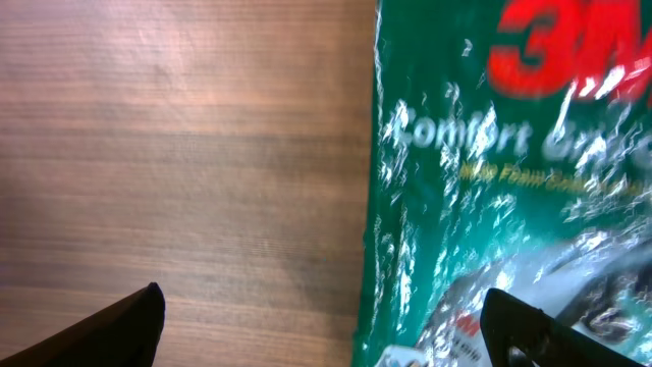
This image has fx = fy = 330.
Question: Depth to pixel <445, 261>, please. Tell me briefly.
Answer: It's 13.1 centimetres away.

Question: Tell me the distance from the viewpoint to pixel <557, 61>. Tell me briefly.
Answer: I'd say 11.3 centimetres.

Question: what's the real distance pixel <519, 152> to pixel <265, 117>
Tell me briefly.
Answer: Approximately 9.7 centimetres.

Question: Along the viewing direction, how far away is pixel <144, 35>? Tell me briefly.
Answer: I'd say 13.0 centimetres.

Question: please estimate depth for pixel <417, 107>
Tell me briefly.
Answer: About 12.2 centimetres from the camera.

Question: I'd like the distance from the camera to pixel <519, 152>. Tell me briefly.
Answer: Its depth is about 12.0 centimetres.

